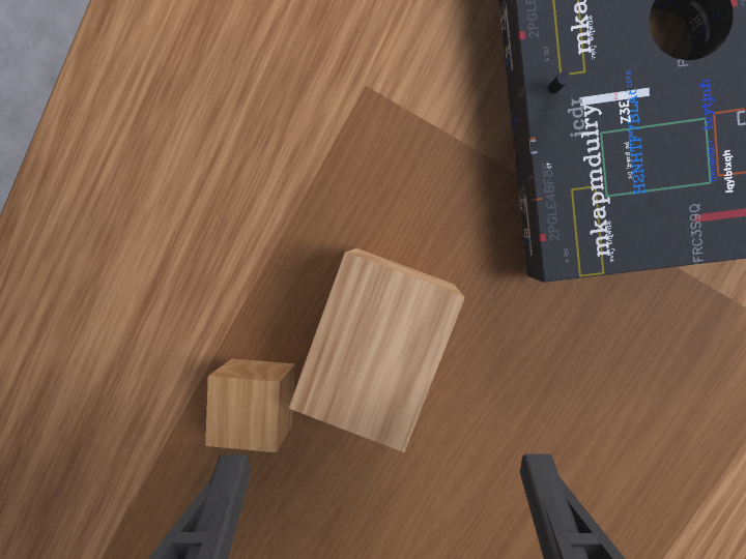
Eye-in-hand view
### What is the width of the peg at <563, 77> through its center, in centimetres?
0.5

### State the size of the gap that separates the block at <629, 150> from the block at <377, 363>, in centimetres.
3.3

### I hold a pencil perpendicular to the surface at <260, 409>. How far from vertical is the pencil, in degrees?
0

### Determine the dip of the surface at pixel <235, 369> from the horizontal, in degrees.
90

